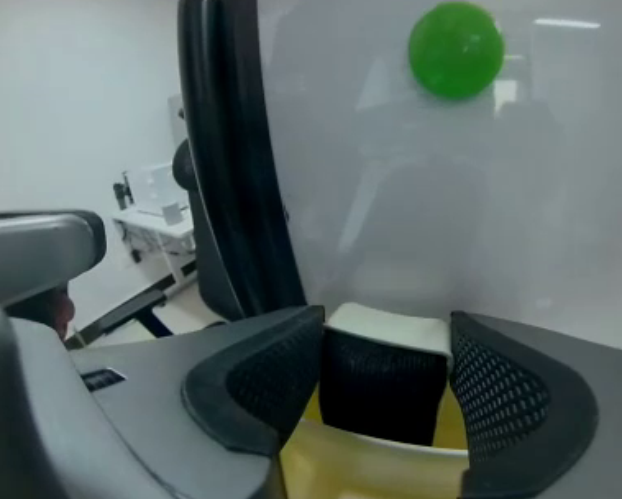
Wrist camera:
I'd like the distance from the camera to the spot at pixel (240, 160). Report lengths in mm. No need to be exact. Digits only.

110

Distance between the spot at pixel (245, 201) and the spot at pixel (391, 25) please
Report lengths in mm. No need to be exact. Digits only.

96

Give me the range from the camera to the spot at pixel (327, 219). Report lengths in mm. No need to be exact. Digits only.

106

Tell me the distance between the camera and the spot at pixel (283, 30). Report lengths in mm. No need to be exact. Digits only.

73

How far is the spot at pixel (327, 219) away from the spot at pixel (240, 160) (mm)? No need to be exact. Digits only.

48

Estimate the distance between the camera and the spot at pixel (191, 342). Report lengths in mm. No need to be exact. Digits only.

93

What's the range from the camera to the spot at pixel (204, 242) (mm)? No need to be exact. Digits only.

939

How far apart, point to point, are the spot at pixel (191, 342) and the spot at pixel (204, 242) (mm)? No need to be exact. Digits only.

914

